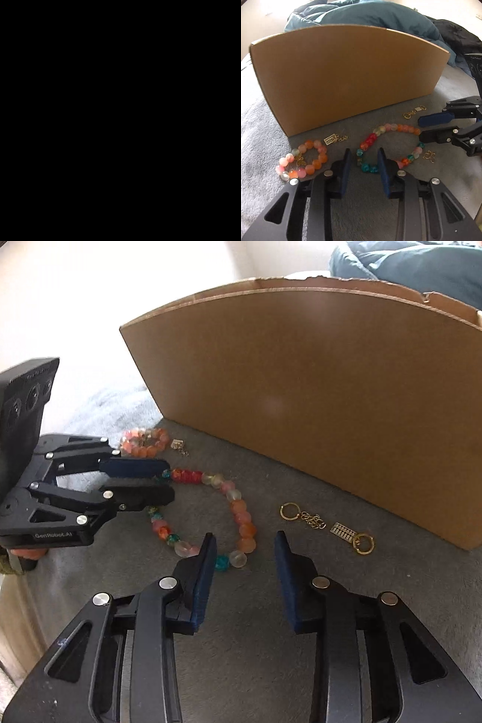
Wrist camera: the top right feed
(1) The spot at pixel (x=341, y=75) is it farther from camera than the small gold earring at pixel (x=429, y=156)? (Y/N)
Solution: N
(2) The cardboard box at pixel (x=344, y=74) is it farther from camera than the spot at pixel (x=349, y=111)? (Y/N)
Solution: N
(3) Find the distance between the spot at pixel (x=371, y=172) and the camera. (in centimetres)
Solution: 10.6 cm
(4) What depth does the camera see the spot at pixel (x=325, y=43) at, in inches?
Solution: 2.7 in
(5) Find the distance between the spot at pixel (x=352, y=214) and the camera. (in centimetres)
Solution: 7.5 cm
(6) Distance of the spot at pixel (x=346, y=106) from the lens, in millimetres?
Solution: 134 mm
